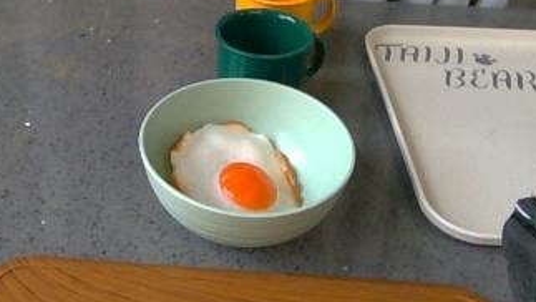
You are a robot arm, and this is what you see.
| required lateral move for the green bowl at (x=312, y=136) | Right. |
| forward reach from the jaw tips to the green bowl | 27.6 cm. |
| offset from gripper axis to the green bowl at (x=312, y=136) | Right 8.2 cm, down 18.1 cm. |
